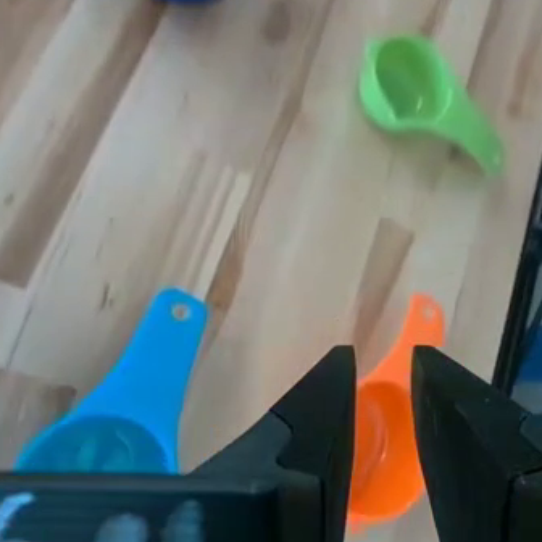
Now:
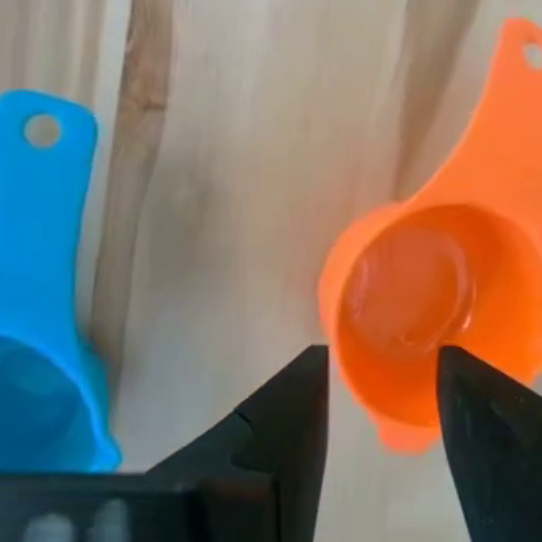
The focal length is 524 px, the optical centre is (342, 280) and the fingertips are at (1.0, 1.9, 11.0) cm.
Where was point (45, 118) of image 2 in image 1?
[182, 306]
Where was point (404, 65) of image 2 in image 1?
[357, 307]
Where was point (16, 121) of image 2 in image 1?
[169, 306]
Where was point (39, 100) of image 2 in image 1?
[180, 296]
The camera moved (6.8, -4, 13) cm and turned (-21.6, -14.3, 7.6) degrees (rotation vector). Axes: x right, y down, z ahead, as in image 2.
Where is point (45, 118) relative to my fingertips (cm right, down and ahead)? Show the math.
Same point in image 1: (182, 306)
Lens distortion: small
With the camera's turn undone = (182, 306) rotated by (21.6, 14.3, -7.6) degrees = (306, 118)
Shift in x = 306 - 45 = 261 px
Pixels from centre = 306 - 342 = -36 px
Depth = (focal length * move right - pixels from centre * move ahead) / shift = (524 * 6.8 - (-36) * 13) / 261 = (3563.2 - (-468)) / 261 = 4031.2 / 261 = 15.4 cm
Right of the camera = (x - centre x) * depth / focal length = (45 - 342) * 15.4 / 524 = -8.7 cm
Down from the camera = (y - centre y) * depth / focal length = (118 - 280) * 15.4 / 524 = -4.8 cm
From the fingertips = (right, down, depth) - fingertips = (-8.7, -4.8, 15.4) - (1.0, 1.9, 11.0) = (-9.7, -6.7, 4.4) cm
Between the fingers? no
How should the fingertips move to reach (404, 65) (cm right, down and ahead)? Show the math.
Same point in image 1: (357, 307)
Lens distortion: small
With the camera's turn undone = (357, 307) rotated by (21.6, 14.3, -7.6) degrees = (487, 87)
Shift in x = 487 - 404 = 83 px
Pixels from centre = 487 - 342 = 145 px
Depth = (focal length * move right - pixels from centre * move ahead) / shift = (524 * 6.8 - 145 * 13) / 83 = (3563.2 - 1885) / 83 = 1678.2 / 83 = 20.2 cm
Right of the camera = (x - centre x) * depth / focal length = (404 - 342) * 20.2 / 524 = 2.4 cm
Down from the camera = (y - centre y) * depth / focal length = (65 - 280) * 20.2 / 524 = -8.3 cm
From the fingertips = (right, down, depth) - fingertips = (2.4, -8.3, 20.2) - (1.0, 1.9, 11.0) = (1.4, -10.2, 9.2) cm
Between the fingers? no
